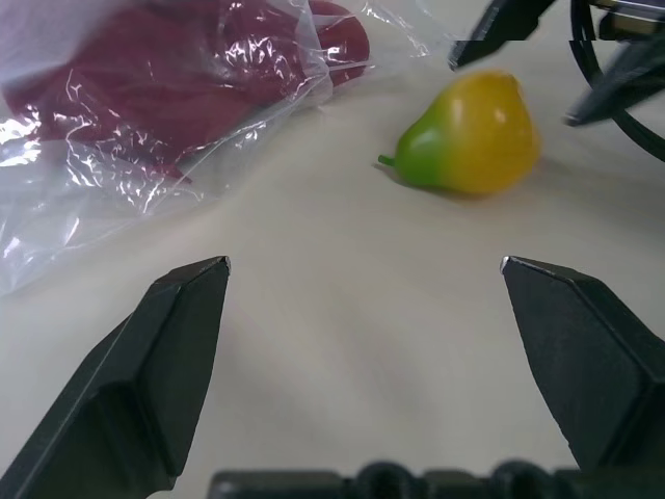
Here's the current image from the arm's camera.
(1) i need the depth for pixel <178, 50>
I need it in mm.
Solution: 212 millimeters
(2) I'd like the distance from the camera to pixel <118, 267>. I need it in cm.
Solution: 18.4 centimeters
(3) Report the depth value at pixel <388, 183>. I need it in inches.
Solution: 9.3 inches
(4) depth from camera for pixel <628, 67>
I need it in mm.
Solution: 144 millimeters
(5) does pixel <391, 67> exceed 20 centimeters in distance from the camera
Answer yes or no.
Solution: yes
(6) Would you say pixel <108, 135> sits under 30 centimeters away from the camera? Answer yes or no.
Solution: yes
